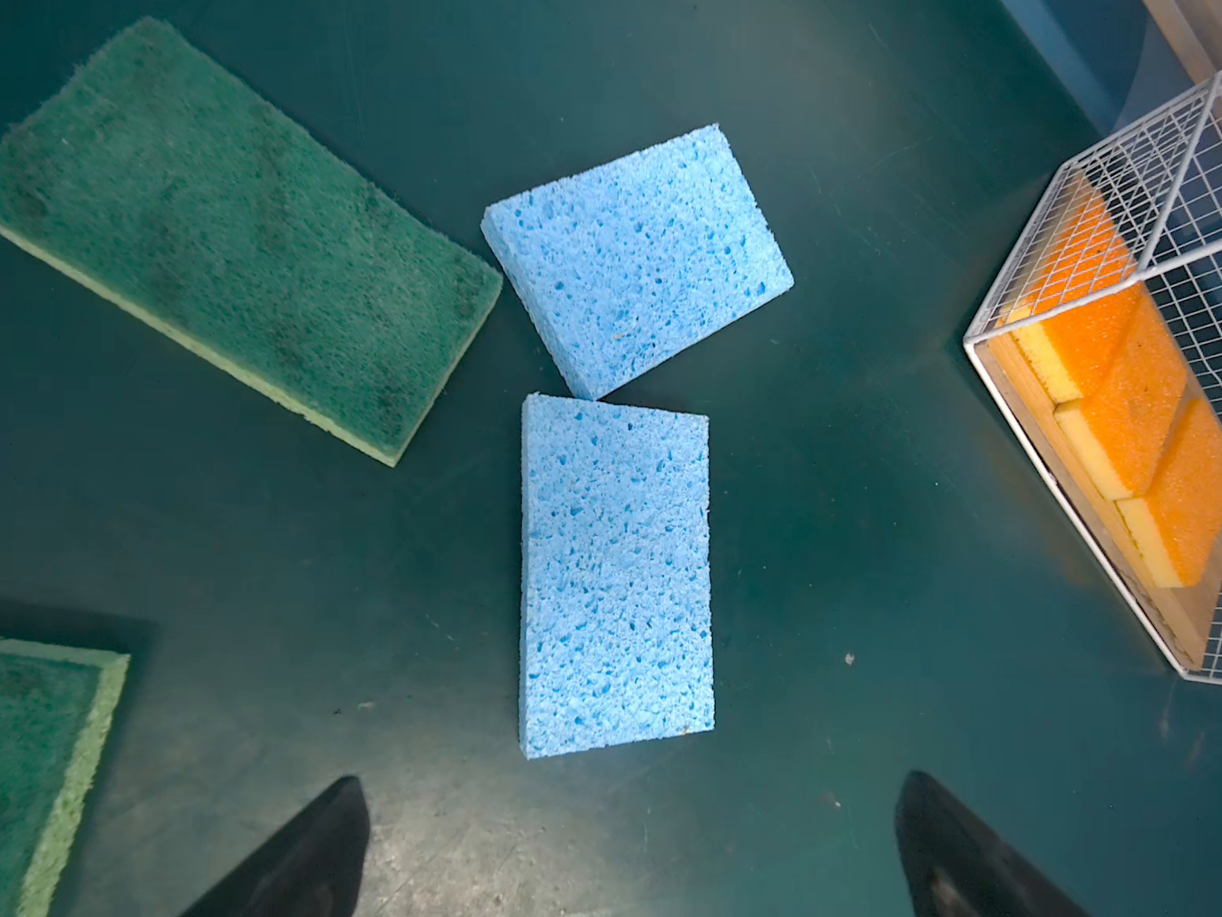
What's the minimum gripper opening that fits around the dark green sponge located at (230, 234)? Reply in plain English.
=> The width of the dark green sponge located at (230, 234) is 0.078 m.
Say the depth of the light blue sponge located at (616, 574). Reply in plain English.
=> Along the camera's viewing axis, the light blue sponge located at (616, 574) is 0.196 m out.
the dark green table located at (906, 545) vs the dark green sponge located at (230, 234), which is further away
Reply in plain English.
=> Of the dark green table and the dark green sponge located at (230, 234), the more distant from the viewpoint is the dark green table.
